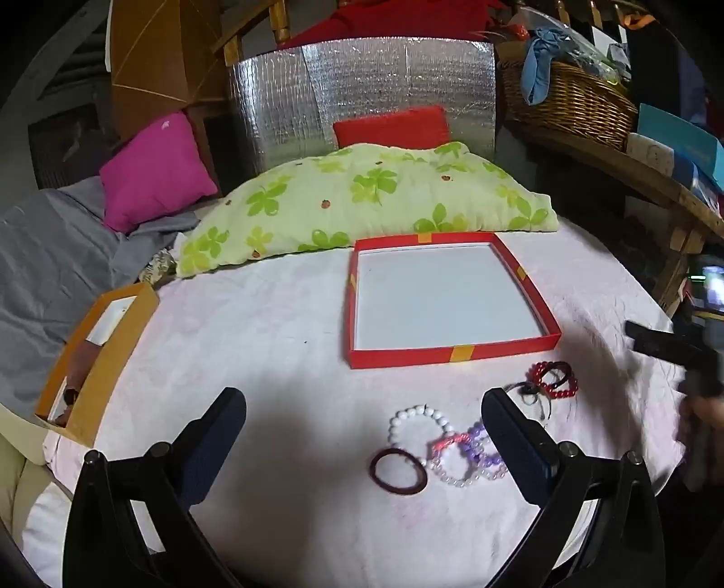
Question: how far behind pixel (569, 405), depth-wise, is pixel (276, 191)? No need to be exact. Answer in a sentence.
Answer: Compared with pixel (569, 405), pixel (276, 191) is farther from the lens by 0.31m.

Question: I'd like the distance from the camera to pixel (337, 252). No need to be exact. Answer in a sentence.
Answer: The depth of pixel (337, 252) is 0.54m.

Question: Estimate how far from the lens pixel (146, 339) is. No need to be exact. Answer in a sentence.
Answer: Pixel (146, 339) is at a depth of 0.41m.

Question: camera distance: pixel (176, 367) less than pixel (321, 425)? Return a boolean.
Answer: False

